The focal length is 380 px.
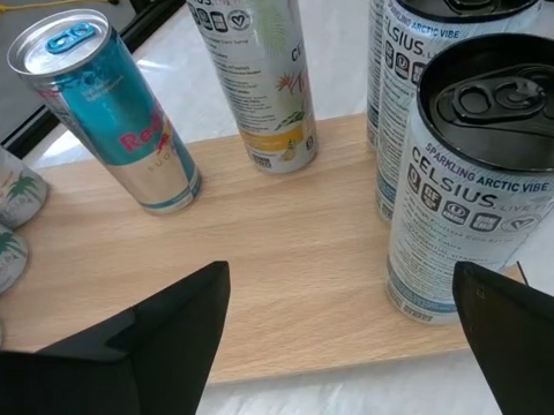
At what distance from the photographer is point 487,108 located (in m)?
0.103

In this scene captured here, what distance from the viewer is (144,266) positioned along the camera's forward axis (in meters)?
0.275

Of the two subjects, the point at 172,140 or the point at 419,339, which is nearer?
the point at 419,339

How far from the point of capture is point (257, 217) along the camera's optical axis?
0.915 ft

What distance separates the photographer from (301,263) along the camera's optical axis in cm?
25.3

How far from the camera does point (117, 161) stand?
23.7 cm

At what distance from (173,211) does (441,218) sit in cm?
21.5

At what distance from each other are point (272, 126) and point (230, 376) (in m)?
0.158

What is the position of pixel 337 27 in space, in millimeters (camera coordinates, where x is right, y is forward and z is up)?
(75, 454, 221)

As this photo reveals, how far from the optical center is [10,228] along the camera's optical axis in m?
0.306

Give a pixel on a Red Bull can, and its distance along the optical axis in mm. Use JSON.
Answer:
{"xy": [105, 110], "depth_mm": 206}

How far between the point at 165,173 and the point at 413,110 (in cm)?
19.0

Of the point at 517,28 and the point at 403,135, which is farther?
the point at 403,135

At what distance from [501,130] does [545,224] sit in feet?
0.125

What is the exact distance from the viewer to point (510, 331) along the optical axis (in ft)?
0.250

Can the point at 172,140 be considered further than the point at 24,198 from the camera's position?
No

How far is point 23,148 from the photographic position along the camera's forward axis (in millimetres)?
429

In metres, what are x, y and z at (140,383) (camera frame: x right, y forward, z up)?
(-0.022, 0.062, -0.029)
